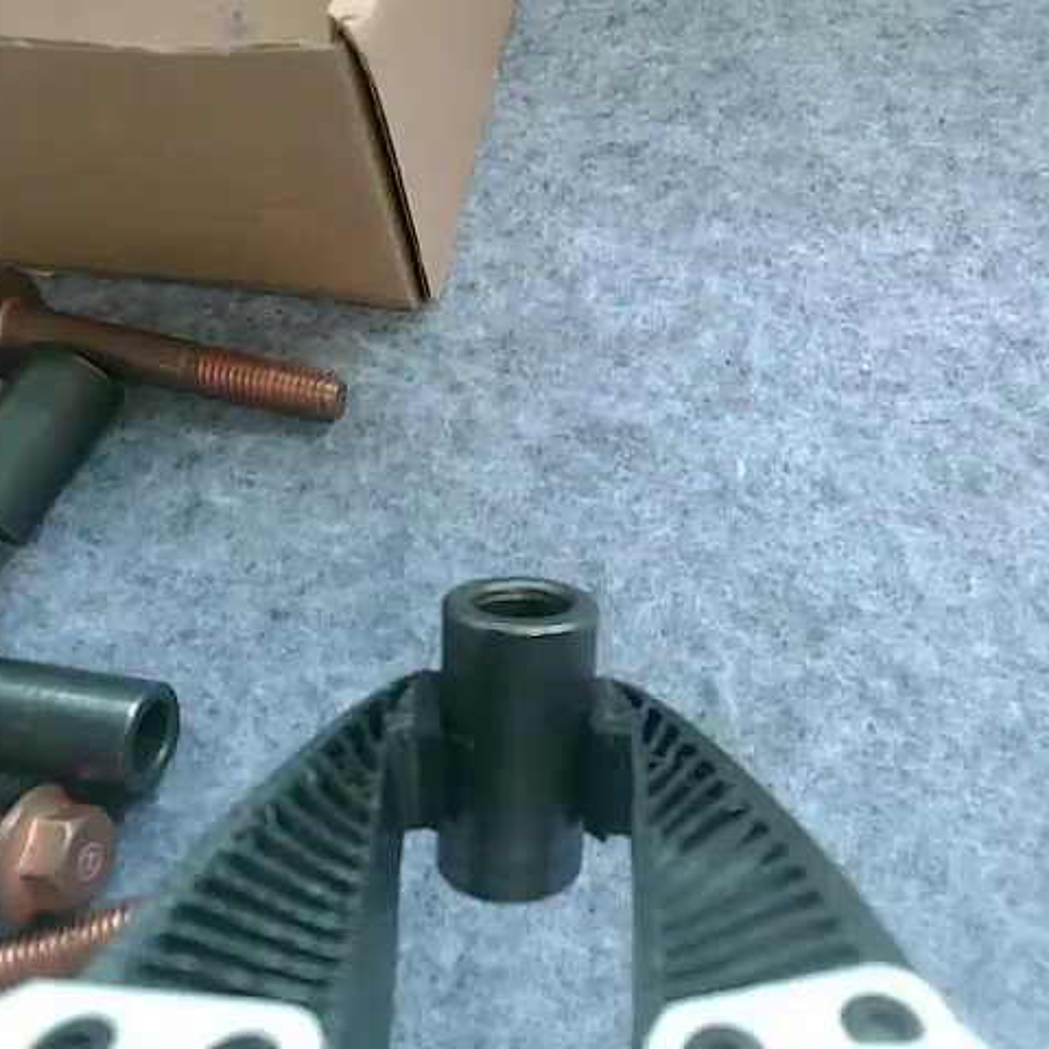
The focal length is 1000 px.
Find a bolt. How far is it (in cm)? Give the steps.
Pixel: (42, 857)
Opposite edges: (8, 813), (29, 920)
Apparent span = sqrt((29 - 8)^2 + (920 - 813)^2) = 109 px
Physical span: about 1.6 cm
Distance = focal length * physical span / apparent span = 1000 * 1.6 / 109 = 14.7 cm
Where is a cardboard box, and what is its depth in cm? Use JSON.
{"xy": [261, 143], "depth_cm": 15.4}
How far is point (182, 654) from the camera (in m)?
0.165
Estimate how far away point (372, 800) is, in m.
0.100
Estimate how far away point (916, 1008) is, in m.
0.076
